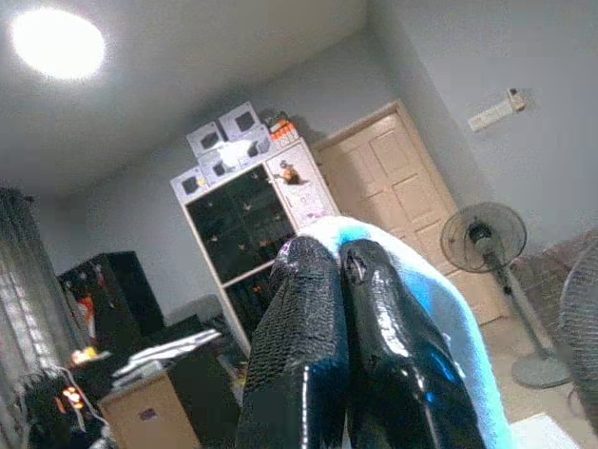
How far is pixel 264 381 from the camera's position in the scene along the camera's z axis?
0.06 meters

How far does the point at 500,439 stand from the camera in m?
0.09

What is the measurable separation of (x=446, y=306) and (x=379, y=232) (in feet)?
0.09

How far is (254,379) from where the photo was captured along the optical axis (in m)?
0.06

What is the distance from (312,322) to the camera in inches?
2.49

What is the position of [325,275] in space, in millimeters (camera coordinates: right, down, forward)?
(5, 10, 74)

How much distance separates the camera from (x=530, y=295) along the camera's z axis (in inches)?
37.39

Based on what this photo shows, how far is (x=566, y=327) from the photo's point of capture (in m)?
0.71

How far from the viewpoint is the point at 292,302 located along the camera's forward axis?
68mm

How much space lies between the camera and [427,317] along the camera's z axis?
2.69 inches

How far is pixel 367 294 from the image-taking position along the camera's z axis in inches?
2.74

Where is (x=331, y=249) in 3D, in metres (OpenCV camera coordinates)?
(0.007, 0.006, 0.086)

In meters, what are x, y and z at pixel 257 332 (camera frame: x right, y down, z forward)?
(-0.008, 0.020, 0.070)
